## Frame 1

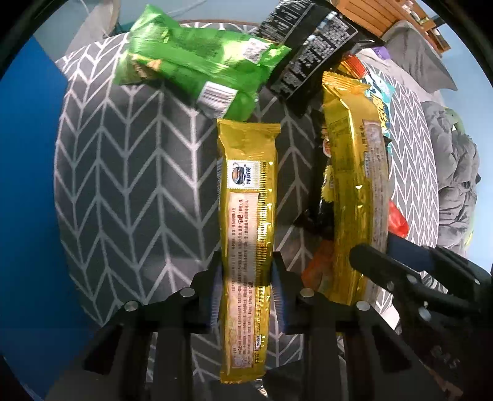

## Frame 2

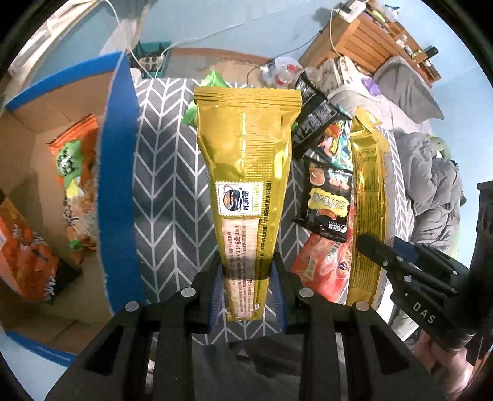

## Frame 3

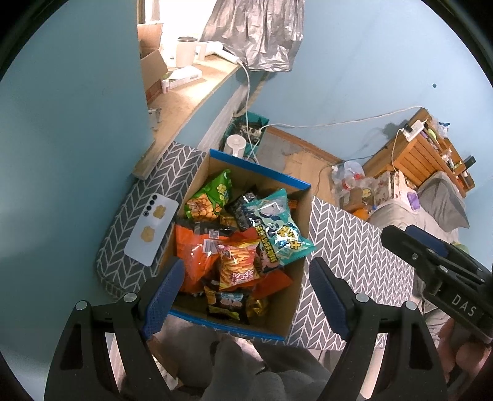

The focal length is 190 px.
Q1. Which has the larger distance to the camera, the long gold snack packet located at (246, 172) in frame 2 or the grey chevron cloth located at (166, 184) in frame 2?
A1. grey chevron cloth

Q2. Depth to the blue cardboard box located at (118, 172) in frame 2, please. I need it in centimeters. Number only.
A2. 14.5

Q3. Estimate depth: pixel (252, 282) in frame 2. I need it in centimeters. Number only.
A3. 11.1

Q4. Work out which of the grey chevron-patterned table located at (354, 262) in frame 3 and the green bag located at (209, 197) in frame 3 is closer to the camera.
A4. green bag

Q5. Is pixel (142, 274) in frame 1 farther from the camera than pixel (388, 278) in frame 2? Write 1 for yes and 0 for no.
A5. 1

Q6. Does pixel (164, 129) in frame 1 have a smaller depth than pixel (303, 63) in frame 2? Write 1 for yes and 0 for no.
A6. 1

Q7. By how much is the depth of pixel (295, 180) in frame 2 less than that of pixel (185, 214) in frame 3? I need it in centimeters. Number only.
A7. 6.7

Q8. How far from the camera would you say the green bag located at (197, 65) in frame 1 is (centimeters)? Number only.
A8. 8.8

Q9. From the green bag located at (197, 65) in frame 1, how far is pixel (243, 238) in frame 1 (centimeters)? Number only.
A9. 10.7

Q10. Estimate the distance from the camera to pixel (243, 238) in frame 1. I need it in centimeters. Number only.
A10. 10.0

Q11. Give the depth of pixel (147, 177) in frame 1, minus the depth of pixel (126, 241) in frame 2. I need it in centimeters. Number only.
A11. -3.1

